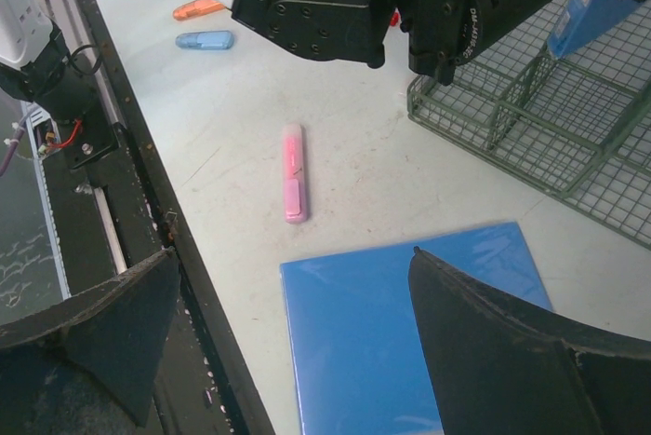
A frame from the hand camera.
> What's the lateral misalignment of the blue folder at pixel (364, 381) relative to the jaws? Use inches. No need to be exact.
2 to the right
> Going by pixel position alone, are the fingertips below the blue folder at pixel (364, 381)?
no
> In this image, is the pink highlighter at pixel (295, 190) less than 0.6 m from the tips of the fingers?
yes
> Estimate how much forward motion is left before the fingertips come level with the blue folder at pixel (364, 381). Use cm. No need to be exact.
2
